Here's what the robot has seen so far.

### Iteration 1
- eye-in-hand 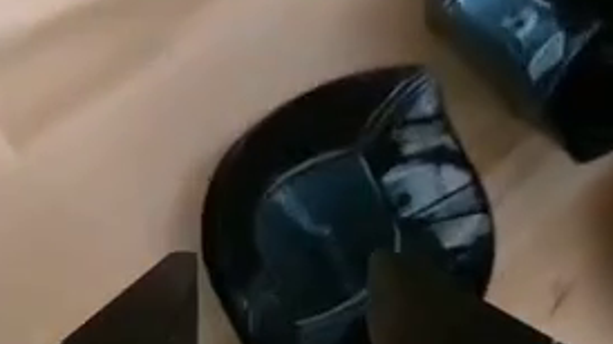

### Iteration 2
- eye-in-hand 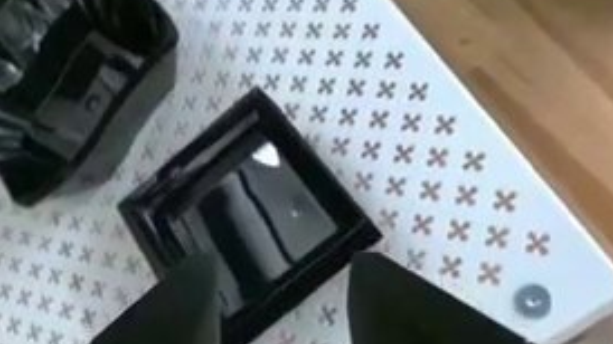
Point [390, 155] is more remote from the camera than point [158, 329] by 166 mm.
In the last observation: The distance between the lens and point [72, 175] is 248 mm.
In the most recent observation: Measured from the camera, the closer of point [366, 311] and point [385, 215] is point [366, 311].
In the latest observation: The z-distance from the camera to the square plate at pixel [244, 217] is 232 mm.
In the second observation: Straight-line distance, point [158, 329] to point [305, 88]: 195 mm.
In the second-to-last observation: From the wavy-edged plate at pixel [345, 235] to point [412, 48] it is 83 mm.
